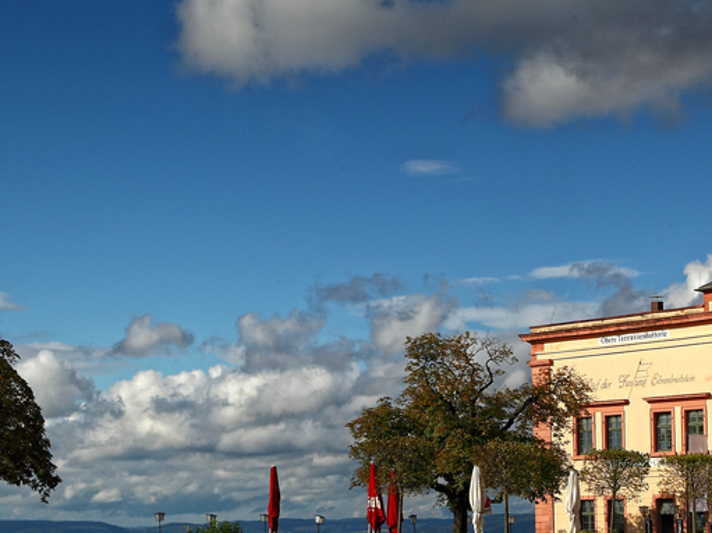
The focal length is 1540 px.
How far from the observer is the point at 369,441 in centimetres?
6005

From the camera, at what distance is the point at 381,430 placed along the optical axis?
60167 millimetres

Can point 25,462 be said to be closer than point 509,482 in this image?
Yes

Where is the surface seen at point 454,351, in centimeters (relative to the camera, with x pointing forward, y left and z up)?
(6018, -385, -330)

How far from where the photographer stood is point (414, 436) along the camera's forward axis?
59.9 m

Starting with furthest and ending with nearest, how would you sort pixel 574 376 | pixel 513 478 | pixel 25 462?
pixel 574 376 > pixel 513 478 > pixel 25 462

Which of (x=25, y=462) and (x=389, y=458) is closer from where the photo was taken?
(x=25, y=462)

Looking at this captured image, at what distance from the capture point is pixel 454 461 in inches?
2282

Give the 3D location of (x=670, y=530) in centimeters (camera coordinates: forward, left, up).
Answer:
(6408, -1293, -1087)

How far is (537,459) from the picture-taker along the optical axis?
57441 millimetres

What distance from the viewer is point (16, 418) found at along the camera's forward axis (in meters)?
44.9

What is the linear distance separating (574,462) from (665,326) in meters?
7.42

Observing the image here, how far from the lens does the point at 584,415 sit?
224ft

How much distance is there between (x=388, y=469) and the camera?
195 feet

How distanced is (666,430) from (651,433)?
0.65m

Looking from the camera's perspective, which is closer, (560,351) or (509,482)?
(509,482)

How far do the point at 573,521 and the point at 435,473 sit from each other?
5975mm

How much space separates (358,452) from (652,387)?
44.9 ft

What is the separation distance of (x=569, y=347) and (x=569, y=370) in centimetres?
374

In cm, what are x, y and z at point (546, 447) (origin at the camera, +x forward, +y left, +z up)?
(6232, -766, -726)

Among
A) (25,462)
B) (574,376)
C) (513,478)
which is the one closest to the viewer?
(25,462)

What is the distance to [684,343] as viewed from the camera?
213 feet

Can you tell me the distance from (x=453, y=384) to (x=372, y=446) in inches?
155
